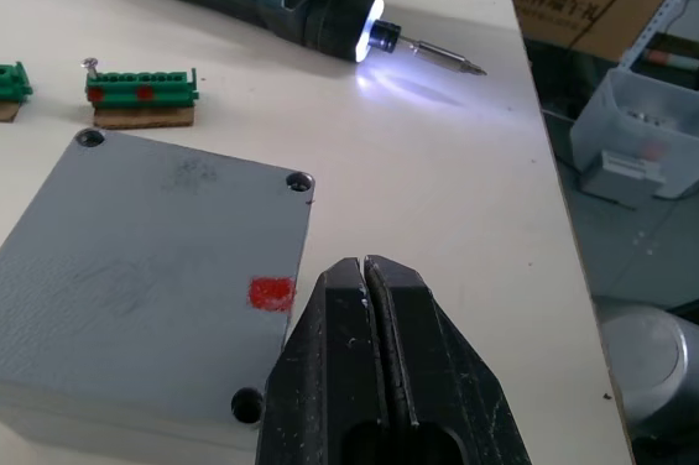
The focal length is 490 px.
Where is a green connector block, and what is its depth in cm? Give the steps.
Position in the image: (110, 89)
Edges: (87, 93), (196, 87)
Apparent size = sqrt((196 - 87)^2 + (93 - 87)^2) = 109 px
True size: about 4.7 cm
Distance from the camera = focal length * true size / apparent size = 490 * 4.7 / 109 = 21.1 cm
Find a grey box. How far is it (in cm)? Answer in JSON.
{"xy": [121, 327], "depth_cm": 10.9}
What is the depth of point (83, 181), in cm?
12.9
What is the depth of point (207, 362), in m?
0.11
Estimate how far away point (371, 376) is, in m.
0.06
